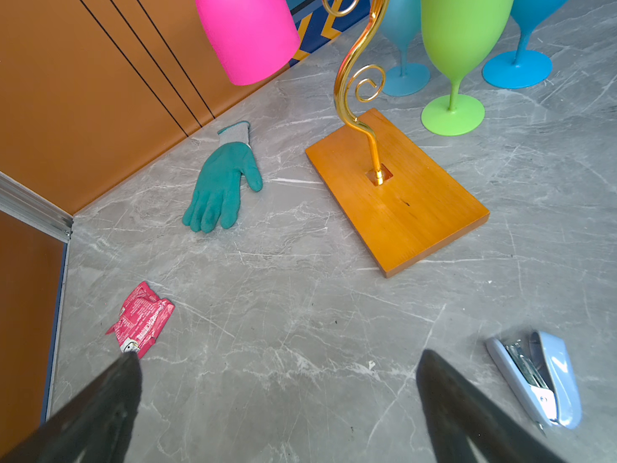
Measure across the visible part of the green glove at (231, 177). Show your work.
True size ≈ 16.9 cm
Edges: (205, 232), (248, 142)
Size in the image = √((248 − 205)² + (232 − 142)²) = 100 px
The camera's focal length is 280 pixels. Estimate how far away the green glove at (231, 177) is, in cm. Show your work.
Depth = focal length × true size / size in the image = 280 × 16.9 / 100 = 47.3 cm
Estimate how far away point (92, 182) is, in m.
0.632
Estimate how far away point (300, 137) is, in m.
0.481
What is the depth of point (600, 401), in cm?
21.0
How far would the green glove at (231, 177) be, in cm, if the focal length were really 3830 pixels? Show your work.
Depth = focal length × true size / size in the image = 3830 × 16.9 / 100 = 647.3 cm
